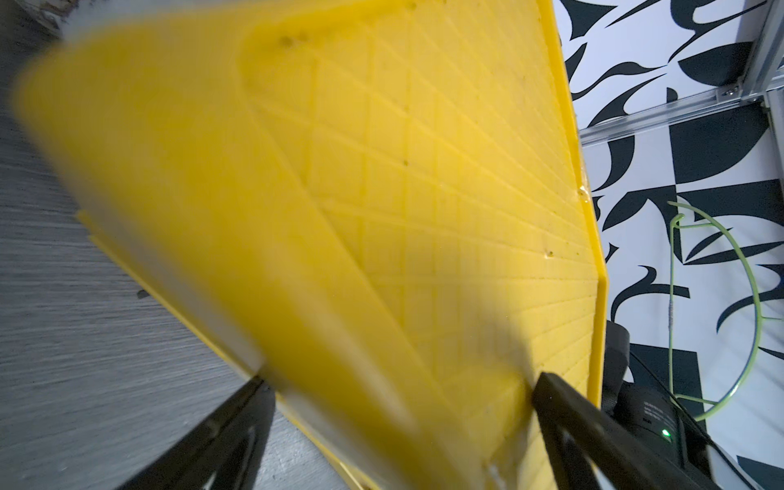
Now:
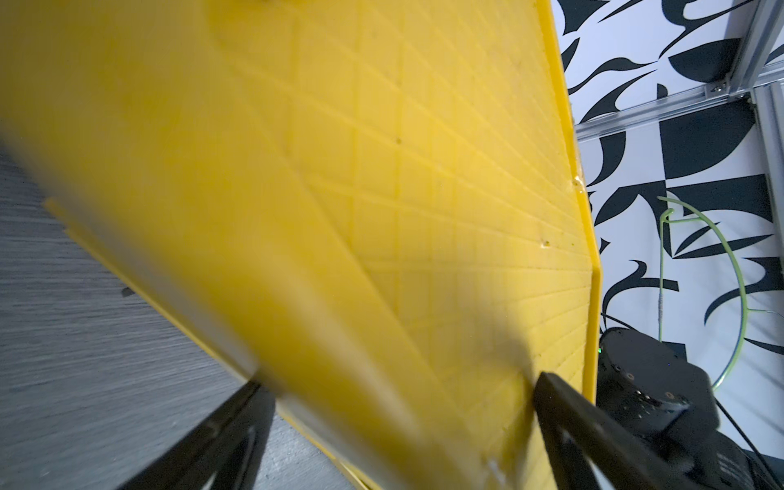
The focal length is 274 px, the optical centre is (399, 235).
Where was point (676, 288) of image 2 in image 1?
[687, 295]
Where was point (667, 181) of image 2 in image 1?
[677, 186]
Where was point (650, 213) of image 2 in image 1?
[660, 218]
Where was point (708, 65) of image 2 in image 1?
[720, 68]
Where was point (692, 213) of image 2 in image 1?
[704, 218]
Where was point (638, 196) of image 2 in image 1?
[648, 201]
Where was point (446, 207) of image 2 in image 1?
[449, 220]
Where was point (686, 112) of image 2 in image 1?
[697, 116]
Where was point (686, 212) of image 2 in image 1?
[697, 217]
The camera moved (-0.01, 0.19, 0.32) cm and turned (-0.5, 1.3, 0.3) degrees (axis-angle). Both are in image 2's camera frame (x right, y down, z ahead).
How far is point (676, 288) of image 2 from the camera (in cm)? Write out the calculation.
Same point in image 1: (687, 295)
Lens distortion: small
With the camera's turn undone = (687, 295) rotated by (0.5, -1.3, -0.3) degrees = (674, 290)
Shift in x = 674 − 676 = -2 px, too small to triangulate
Depth by eye ≈ 58.6 cm
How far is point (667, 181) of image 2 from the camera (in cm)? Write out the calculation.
Same point in image 1: (677, 186)
Lens distortion: small
With the camera's turn undone = (677, 186) rotated by (0.5, -1.3, -0.3) degrees = (665, 183)
Shift in x = 665 − 667 = -2 px, too small to triangulate
Depth by eye ≈ 61.2 cm
